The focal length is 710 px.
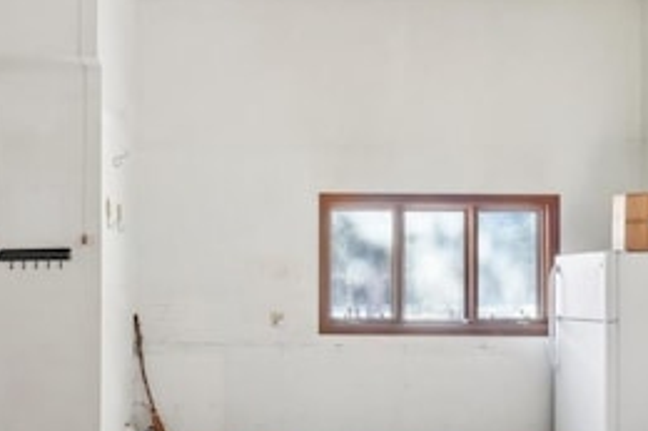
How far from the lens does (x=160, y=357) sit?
5523 mm

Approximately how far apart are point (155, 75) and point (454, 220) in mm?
2715

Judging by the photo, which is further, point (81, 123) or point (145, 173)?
point (145, 173)

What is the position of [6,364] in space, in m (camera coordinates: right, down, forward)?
(-1.92, 0.89, 4.00)

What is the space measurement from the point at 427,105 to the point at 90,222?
3091mm

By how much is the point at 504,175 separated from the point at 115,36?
327 centimetres

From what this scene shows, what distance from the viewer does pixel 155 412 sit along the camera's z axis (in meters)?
5.42

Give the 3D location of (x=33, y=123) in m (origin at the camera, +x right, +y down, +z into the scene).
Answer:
(-1.78, -0.56, 4.25)

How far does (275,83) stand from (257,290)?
5.53 ft

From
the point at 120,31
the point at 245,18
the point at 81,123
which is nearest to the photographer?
the point at 81,123

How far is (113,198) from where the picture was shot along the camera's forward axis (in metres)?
4.73

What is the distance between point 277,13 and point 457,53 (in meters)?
1.49

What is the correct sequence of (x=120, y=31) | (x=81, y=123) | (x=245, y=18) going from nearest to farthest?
(x=81, y=123) → (x=120, y=31) → (x=245, y=18)

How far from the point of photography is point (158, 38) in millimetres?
5848

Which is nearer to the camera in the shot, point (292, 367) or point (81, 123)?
point (81, 123)

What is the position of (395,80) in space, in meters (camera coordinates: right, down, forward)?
(0.53, -1.06, 6.14)

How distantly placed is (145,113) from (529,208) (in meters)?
3.23

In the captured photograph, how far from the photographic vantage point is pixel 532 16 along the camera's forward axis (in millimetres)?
6350

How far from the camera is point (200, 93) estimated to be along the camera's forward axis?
587 cm

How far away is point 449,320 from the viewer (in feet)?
19.6

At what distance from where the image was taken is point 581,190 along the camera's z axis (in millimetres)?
6231

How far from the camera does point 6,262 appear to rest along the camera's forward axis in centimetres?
409

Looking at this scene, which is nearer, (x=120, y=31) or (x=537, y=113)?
(x=120, y=31)
